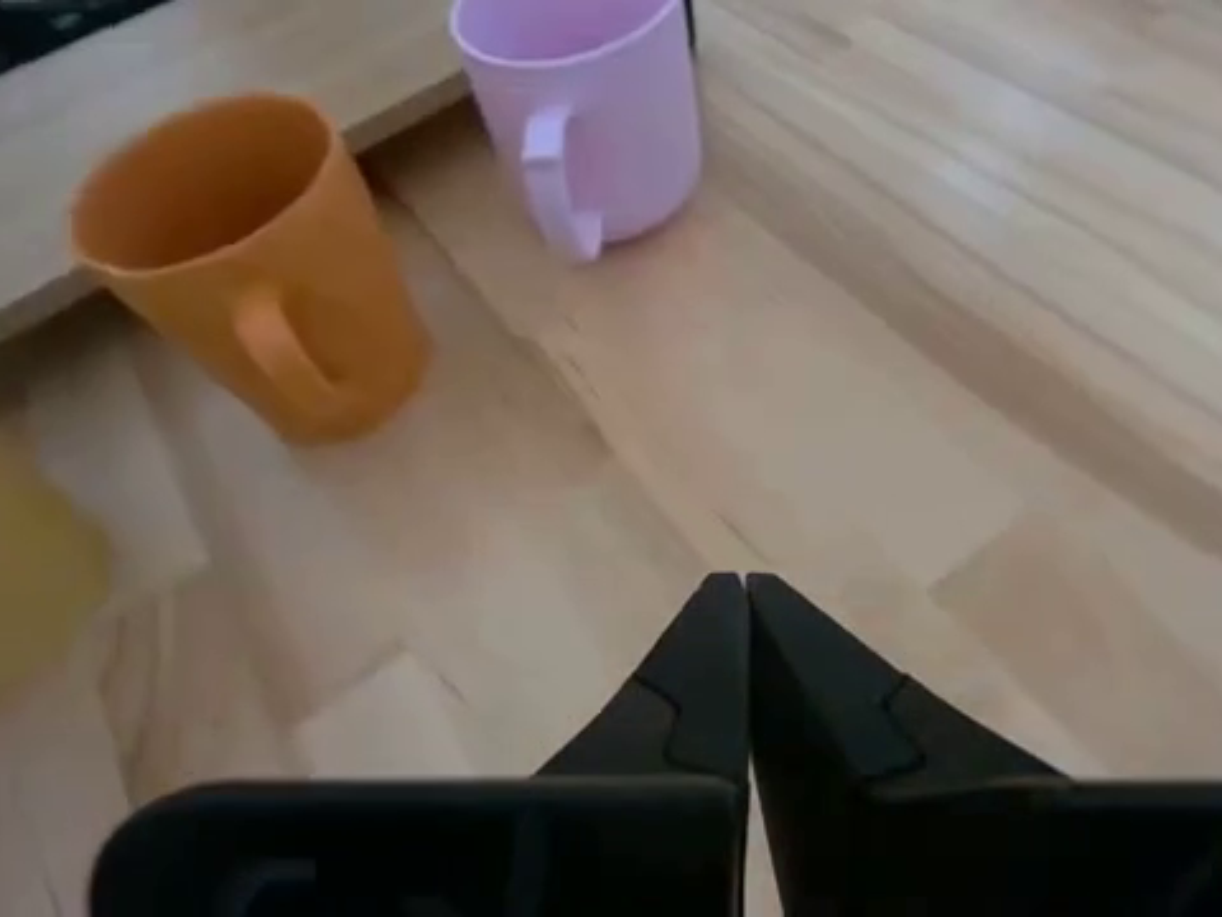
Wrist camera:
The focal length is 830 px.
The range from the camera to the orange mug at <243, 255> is 235 mm.
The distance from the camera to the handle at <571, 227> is 296 mm.
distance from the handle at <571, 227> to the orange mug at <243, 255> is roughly 109 mm
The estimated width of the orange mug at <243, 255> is 76 mm.
